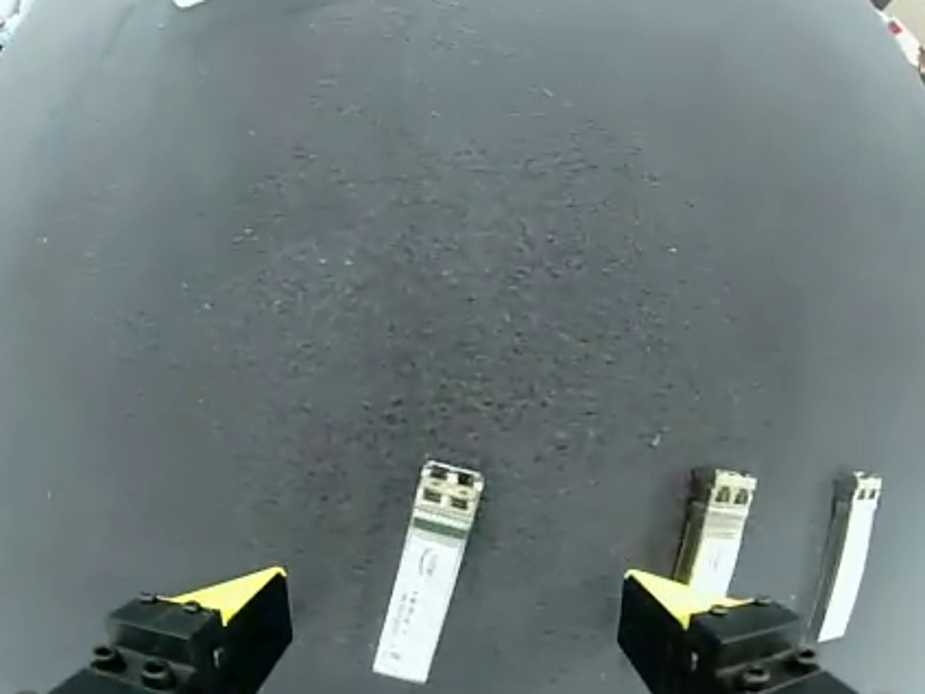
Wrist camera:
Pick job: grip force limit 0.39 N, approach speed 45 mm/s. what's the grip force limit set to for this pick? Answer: 0.39 N
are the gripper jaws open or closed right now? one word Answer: Open
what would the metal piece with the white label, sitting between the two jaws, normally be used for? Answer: It plugs into network gear to link it to fiber optic cables.
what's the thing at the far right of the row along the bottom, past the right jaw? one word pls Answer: Transceiver
